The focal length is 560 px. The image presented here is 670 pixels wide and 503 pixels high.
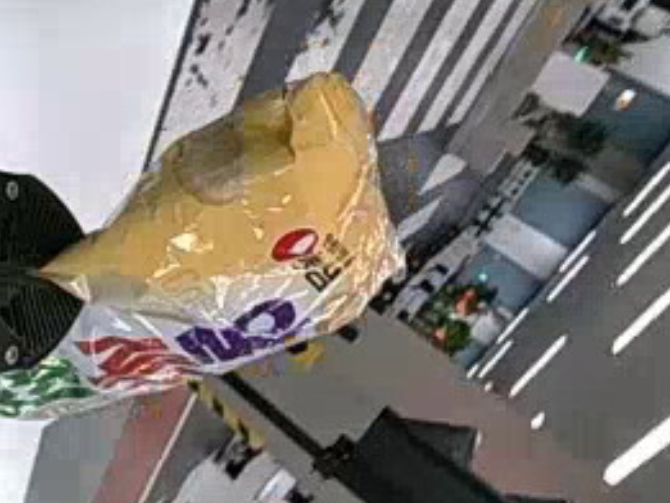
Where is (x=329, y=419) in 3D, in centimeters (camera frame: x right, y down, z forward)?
(-3.0, 79.3, 261.8)

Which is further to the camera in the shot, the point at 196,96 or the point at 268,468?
the point at 268,468

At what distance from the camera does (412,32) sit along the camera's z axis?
132.87 inches

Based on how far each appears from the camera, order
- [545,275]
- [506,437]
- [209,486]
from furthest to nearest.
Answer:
[545,275] > [209,486] > [506,437]

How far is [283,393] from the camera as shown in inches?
106.46

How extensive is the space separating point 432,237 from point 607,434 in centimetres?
683.9

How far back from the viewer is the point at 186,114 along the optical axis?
6.530 feet

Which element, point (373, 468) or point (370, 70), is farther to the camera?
point (370, 70)

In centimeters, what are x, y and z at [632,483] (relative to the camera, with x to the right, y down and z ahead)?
(187.1, 148.5, 376.8)

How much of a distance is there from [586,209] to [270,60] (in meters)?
12.688

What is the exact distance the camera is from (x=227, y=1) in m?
1.812

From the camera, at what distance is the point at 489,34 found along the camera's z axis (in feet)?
16.097

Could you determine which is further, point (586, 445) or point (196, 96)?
point (586, 445)

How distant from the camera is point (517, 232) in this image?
46.254 feet

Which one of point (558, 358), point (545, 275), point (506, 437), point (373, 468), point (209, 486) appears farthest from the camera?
point (545, 275)

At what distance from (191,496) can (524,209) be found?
10490 mm

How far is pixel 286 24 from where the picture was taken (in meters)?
2.197

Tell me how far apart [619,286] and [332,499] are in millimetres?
6518

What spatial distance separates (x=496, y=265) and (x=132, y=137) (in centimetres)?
1432.5

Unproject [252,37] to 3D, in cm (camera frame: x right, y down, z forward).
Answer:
(-30.7, -79.2, 205.8)

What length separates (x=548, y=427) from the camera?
20.185ft

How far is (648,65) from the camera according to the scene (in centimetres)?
1263.4

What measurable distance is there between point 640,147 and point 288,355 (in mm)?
12535
